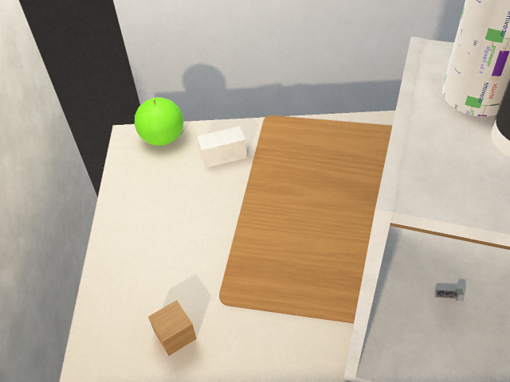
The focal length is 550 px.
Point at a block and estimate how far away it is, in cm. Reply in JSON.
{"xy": [172, 327], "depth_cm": 69.5}
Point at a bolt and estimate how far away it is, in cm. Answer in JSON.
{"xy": [450, 294], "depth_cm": 72.4}
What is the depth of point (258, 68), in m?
1.24
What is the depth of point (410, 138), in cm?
48.2
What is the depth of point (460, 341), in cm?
69.3
